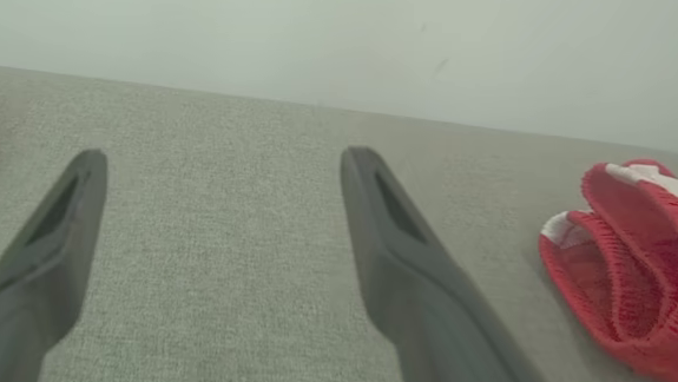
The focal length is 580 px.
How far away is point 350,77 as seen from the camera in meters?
0.611

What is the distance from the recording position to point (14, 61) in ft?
1.709

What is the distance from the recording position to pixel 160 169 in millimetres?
312

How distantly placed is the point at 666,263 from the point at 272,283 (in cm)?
16.3

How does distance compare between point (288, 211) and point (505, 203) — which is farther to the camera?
point (505, 203)

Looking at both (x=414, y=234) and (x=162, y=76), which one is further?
(x=162, y=76)

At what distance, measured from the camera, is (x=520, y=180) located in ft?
1.343

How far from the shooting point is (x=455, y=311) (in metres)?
0.079

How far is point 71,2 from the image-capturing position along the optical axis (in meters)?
0.504

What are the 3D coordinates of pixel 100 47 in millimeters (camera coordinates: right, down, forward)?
(-236, -142, 534)

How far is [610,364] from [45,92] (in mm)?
349

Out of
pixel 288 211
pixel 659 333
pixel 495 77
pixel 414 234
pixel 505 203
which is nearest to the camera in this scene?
pixel 414 234

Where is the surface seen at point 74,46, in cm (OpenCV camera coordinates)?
(-26.2, -14.2, 52.8)

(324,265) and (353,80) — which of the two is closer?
(324,265)

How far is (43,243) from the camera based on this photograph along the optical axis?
78 millimetres

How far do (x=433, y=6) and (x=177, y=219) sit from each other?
40.5 cm

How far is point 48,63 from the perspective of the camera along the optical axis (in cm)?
53.0

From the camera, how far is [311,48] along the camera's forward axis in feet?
1.916

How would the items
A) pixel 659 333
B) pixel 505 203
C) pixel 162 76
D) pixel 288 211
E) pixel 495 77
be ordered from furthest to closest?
pixel 495 77 > pixel 162 76 > pixel 505 203 > pixel 288 211 > pixel 659 333

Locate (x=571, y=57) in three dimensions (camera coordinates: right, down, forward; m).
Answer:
(0.241, -0.143, 0.651)

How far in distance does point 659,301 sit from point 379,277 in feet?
0.731

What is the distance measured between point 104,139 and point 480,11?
0.422 metres

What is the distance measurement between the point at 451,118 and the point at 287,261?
1.403ft
